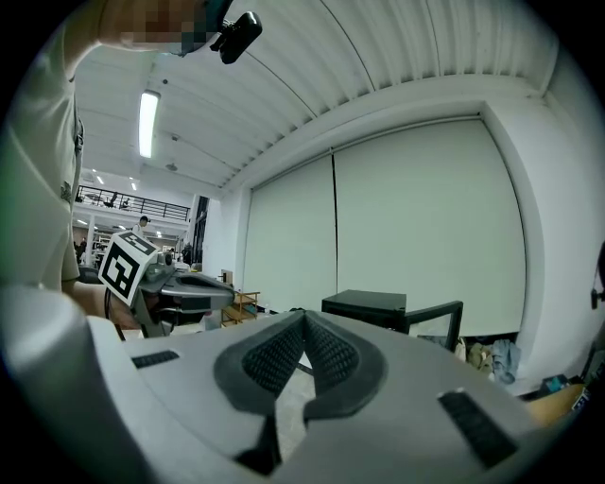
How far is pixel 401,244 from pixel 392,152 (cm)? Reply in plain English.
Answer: 93.7cm
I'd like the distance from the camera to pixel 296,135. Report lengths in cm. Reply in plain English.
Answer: Pixel 296,135 sits about 167.7cm away.
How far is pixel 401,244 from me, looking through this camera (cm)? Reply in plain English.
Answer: About 110.0cm.
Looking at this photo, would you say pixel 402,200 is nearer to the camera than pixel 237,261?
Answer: yes
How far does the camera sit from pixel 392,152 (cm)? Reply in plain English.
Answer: Roughly 118.0cm.
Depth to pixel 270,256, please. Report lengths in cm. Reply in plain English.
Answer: It's 212.4cm away.
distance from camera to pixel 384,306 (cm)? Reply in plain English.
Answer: I'd estimate 54.2cm.
